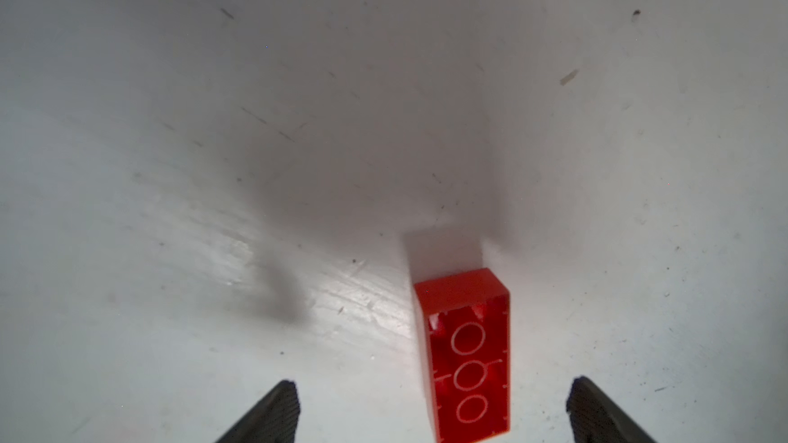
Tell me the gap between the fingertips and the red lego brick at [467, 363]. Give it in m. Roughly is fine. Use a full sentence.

The straight-line distance between the gripper tips and the red lego brick at [467, 363] is 0.02 metres.

